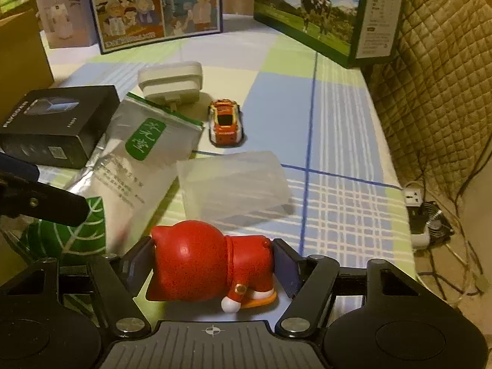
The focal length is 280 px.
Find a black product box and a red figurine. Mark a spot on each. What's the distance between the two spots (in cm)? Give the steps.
Black product box: at (55, 127), depth ≈ 22.3 cm
Red figurine: at (199, 263), depth ≈ 11.7 cm
Difference in the image plane ≈ 15.9 cm
Depth difference = 22.3 - 11.7 = 10.6 cm
Distance = √(difference in the image plane² + depth difference²) = √(15.9² + 10.6²) = 19.1 cm
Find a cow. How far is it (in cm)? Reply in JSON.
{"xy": [312, 3], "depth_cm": 36.6}
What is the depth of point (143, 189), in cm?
19.7
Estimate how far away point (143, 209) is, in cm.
19.3
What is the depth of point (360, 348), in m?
0.045
